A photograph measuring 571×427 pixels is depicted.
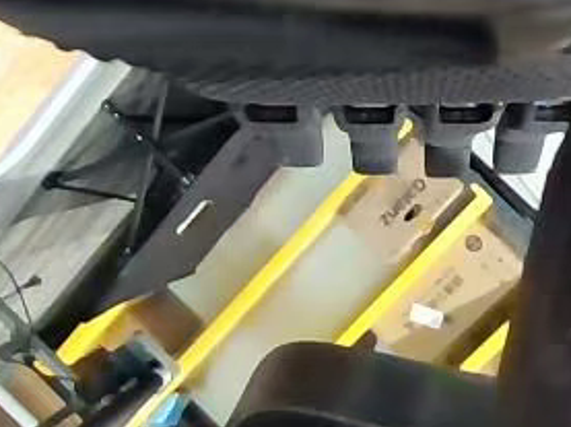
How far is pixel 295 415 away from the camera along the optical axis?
155mm

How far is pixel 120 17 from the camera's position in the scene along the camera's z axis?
6.8 centimetres

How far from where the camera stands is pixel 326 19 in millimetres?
59

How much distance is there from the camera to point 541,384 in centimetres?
6.1

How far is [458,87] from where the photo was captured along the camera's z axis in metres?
0.084

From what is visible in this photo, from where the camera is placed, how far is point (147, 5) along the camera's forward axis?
0.066m

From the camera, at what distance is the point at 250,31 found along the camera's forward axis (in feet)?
0.208

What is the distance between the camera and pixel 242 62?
0.233 ft

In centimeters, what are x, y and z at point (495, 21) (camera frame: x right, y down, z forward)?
(2.0, -1.8, 5.6)

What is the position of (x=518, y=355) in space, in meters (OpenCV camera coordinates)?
(0.026, 0.016, 0.066)

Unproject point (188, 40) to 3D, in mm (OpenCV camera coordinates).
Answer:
(-10, -18, 69)

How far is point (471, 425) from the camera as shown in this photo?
0.146 m
